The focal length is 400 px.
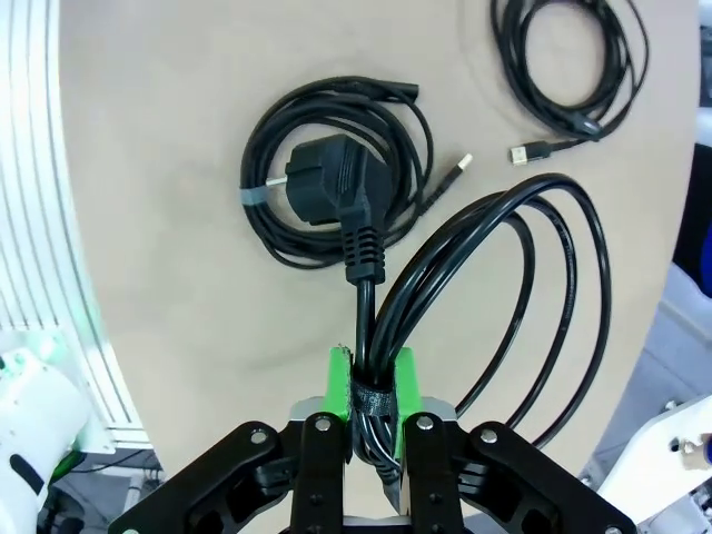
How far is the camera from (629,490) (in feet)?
2.188

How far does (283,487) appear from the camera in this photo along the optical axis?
99 mm

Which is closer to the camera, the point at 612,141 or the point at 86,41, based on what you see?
the point at 86,41

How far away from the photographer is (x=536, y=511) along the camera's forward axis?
79mm

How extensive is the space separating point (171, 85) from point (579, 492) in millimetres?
298

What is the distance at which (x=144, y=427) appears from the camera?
351 mm

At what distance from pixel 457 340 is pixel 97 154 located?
341mm

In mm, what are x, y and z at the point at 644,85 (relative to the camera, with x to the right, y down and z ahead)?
(272, -182, 279)

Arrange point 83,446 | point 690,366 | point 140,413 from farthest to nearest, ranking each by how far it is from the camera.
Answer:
point 690,366, point 83,446, point 140,413

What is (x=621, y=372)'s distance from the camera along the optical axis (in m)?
0.440

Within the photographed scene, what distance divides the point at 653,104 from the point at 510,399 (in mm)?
350

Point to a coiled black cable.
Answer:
(523,289)

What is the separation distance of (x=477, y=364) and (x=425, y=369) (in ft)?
0.182

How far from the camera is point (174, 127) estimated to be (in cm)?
24.4

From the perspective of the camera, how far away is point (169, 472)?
1.256 ft

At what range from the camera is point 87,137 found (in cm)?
23.3

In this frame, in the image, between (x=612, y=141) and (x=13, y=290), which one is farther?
(x=13, y=290)

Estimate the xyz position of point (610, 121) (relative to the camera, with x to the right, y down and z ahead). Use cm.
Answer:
(21.4, -13.1, 27.5)
